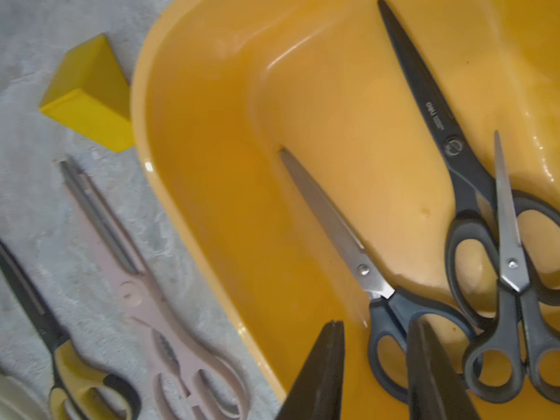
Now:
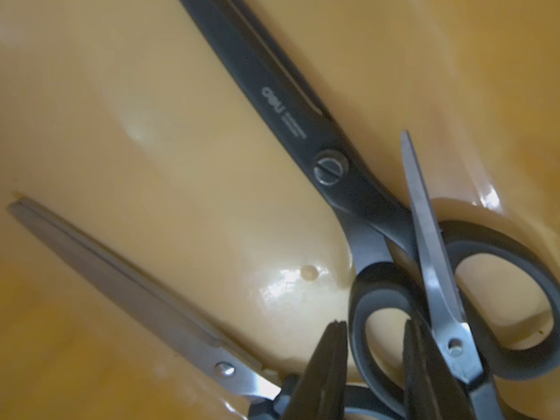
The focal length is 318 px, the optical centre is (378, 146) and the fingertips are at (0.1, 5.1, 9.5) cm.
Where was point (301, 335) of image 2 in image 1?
[411, 258]
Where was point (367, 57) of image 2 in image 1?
[481, 92]
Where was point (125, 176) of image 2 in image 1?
[341, 144]
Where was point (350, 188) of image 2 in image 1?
[462, 160]
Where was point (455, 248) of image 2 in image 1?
[519, 203]
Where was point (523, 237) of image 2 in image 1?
[559, 207]
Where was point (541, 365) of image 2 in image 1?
out of view
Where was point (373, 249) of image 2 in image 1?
[472, 198]
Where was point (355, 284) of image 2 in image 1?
[454, 220]
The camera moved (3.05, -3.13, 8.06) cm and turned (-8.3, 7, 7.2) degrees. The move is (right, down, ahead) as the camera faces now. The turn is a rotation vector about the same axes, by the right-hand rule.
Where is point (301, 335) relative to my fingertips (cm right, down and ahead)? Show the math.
Match in image 1: (411, 258)
Lens distortion: small
With the camera's turn undone = (411, 258) rotated by (8.3, -7, -7.2) degrees = (382, 206)
Disparity in y = 206 - 335 = -129 px
Pixels from centre = 206 - 146 = 60 px
Depth = (focal length * move down - pixels from centre * move ahead) / disparity = (318 * (-3.13) - 60 * 8.06) / (-129) = (-995.34 - 483.6) / (-129) = -1478.94 / (-129) = 11.5 cm
Right of the camera: about -2.8 cm
Down from the camera: about 6.3 cm
Offset = (right, down, depth) - fingertips = (-2.8, 6.3, 11.5) - (0.1, 5.1, 9.5) = (-2.9, 1.2, 2.0) cm
Would closing now pinch that exact spot? no
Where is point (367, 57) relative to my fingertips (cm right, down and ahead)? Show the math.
Match in image 1: (481, 92)
Lens distortion: small
With the camera's turn undone = (481, 92) rotated by (8.3, -7, -7.2) degrees = (432, 35)
Disparity in x = 432 - 367 = 65 px
Pixels from centre = 432 - 378 = 54 px
Depth = (focal length * move right - pixels from centre * move ahead) / disparity = (318 * 3.05 - 54 * 8.06) / 65 = (969.9 - 435.24) / 65 = 534.66 / 65 = 8.2 cm
Right of the camera = (x - centre x) * depth / focal length = (367 - 378) * 8.2 / 318 = -0.3 cm
Down from the camera = (y - centre y) * depth / focal length = (57 - 146) * 8.2 / 318 = -2.3 cm
Offset = (right, down, depth) - fingertips = (-0.3, -2.3, 8.2) - (0.1, 5.1, 9.5) = (-0.4, -7.4, -1.3) cm
Would closing now pinch that exact spot? no
